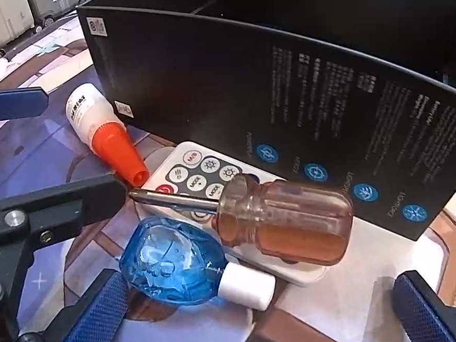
Viewing this photo on a small screen that starts at the top and scrolls down, which of the remote or the blue bottle at pixel 176,262 comes into view first?
1) the remote
2) the blue bottle
1
When the white cap at pixel 245,286 is spotted before the blue bottle at pixel 176,262 during a straight side-to-side glance across the photo, toward which side, right or left, is the glance moving?
1) right
2) left
2
